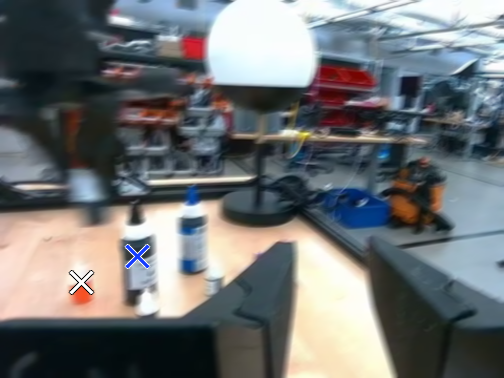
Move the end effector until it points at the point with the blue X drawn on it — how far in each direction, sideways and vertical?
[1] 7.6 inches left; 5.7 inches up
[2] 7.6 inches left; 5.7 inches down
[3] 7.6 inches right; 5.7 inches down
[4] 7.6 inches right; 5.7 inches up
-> [2] 7.6 inches left; 5.7 inches down
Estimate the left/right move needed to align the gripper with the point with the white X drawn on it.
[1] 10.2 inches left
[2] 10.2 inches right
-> [1] 10.2 inches left
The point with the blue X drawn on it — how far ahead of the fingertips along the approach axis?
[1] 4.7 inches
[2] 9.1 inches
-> [2] 9.1 inches
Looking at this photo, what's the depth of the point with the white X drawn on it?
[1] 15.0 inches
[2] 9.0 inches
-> [1] 15.0 inches
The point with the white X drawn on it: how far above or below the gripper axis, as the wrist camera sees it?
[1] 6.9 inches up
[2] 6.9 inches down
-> [2] 6.9 inches down
